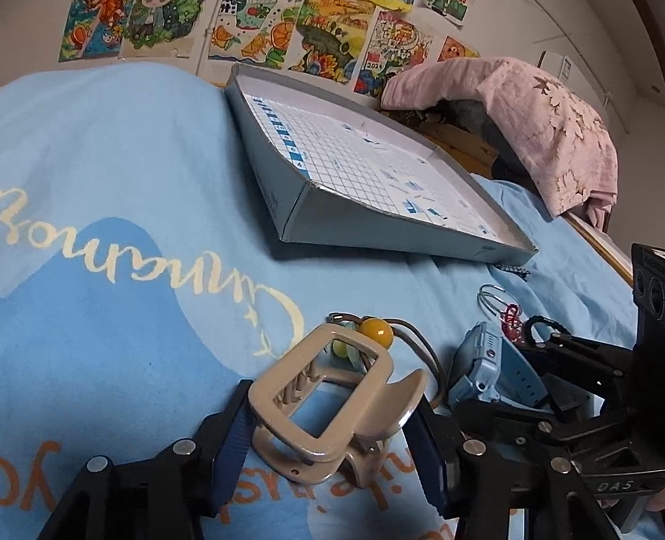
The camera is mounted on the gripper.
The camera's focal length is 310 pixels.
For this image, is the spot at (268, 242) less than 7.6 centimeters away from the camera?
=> No.
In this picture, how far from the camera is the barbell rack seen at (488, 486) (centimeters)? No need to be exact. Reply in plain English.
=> I don't see any barbell rack in this image.
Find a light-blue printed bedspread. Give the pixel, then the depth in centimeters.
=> (82, 185), 11 centimeters
